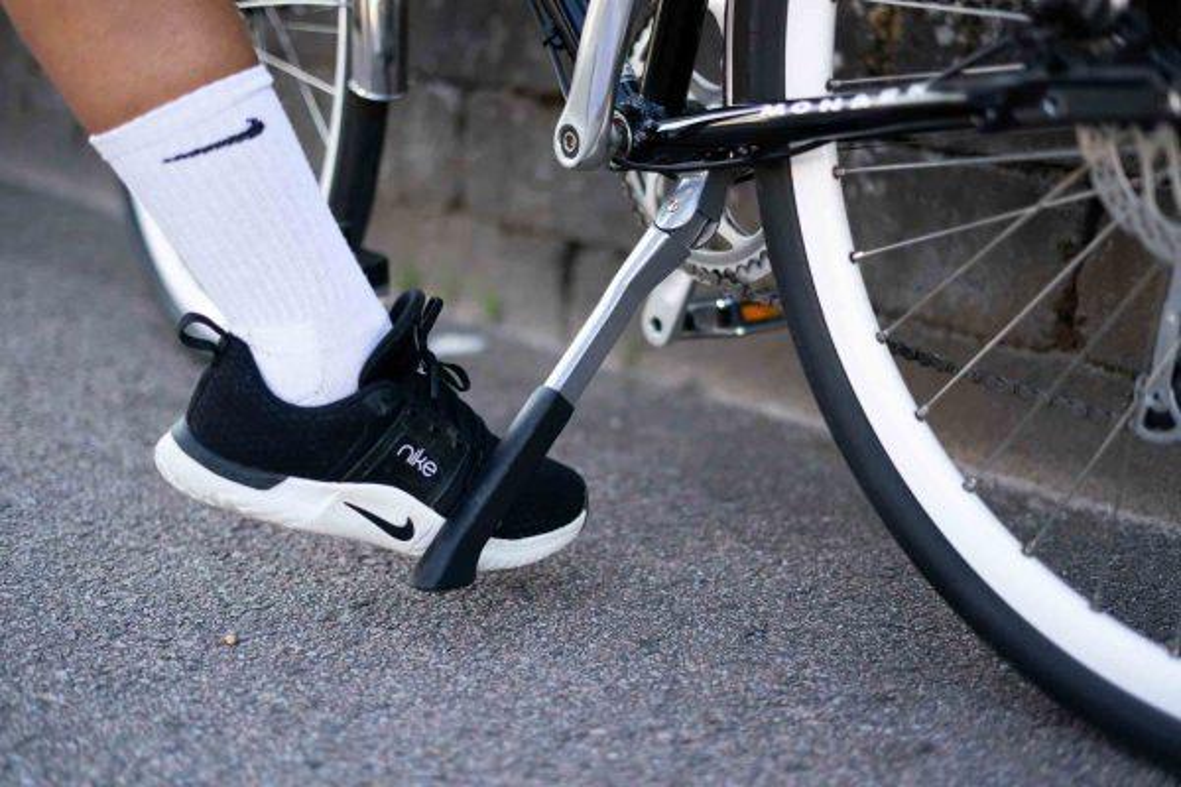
the white crew sock depth value: 1.37 m
the black sneaker depth value: 1.41 m
direct distance the black sneaker @ (361, 449)–the sock cuff @ (182, 113): 0.24 m
